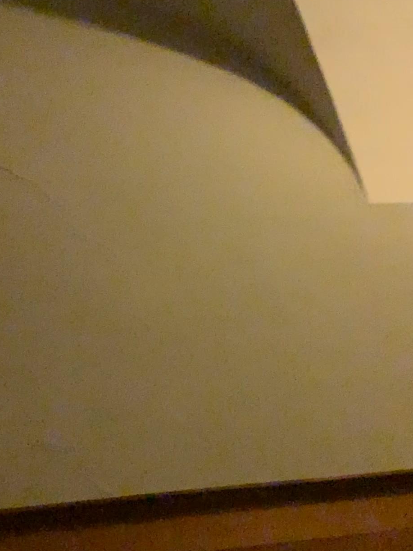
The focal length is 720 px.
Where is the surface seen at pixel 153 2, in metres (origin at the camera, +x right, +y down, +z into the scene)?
(-0.24, -1.24, 3.29)

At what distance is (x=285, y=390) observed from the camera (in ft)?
8.06

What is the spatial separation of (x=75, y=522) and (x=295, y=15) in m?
2.19

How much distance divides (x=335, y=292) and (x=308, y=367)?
340 mm

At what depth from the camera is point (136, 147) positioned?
289 centimetres

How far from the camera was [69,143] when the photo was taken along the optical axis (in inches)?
111

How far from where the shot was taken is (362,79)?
3146 millimetres

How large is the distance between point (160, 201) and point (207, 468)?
103 cm

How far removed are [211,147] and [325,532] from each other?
1551 millimetres

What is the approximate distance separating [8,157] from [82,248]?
491 mm

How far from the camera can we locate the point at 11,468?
2.14 metres

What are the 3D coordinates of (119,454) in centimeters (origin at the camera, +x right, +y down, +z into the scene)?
(-27, 55, 223)

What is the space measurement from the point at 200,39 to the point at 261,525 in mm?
2163

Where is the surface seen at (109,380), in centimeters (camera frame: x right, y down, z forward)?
(-32, 34, 235)

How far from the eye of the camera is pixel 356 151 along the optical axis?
3076mm

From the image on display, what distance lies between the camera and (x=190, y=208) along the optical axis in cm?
278

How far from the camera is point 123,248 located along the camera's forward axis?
262 centimetres

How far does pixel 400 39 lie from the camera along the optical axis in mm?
3179

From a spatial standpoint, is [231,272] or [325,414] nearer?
[325,414]
